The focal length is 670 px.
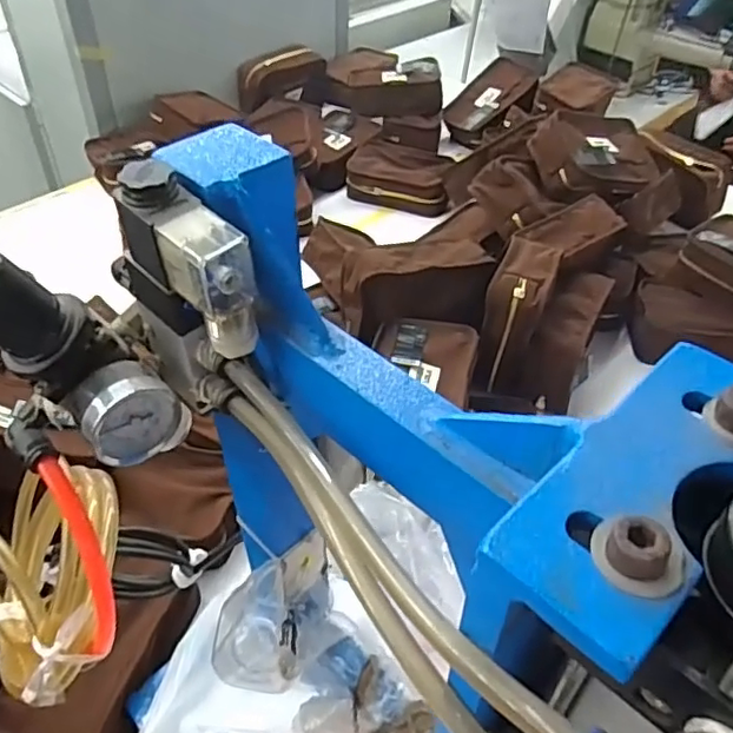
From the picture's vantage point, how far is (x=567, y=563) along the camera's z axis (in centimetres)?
15.0

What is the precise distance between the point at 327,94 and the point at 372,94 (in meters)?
0.134

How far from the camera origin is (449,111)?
52.52 inches

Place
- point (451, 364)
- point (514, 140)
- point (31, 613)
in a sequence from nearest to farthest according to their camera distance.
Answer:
point (31, 613) → point (451, 364) → point (514, 140)

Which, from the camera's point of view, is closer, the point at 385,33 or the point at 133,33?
the point at 133,33

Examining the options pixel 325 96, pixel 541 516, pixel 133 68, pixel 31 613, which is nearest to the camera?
pixel 541 516

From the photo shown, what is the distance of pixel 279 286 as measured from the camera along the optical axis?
0.852 feet

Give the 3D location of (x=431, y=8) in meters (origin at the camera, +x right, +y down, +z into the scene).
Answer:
(0.183, -0.999, 1.870)

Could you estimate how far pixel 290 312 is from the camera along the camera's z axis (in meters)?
0.260

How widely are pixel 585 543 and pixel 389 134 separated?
4.187 ft

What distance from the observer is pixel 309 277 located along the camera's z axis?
0.975 metres

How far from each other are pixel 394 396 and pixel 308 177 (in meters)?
0.986

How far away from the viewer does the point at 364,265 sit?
812 millimetres

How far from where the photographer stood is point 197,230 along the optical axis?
0.763 feet

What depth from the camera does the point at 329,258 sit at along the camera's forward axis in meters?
0.951

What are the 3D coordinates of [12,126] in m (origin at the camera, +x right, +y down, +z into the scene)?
(-0.865, -0.586, 1.635)

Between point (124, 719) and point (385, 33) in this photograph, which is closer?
point (124, 719)

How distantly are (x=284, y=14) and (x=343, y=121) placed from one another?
23.9 cm

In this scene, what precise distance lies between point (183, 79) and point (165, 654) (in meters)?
1.019

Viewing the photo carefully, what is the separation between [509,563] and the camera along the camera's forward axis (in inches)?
5.93

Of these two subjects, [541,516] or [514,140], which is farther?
[514,140]

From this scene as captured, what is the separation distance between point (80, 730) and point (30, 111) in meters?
1.184

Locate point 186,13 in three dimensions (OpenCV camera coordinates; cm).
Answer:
(-31.7, -62.2, 117.9)
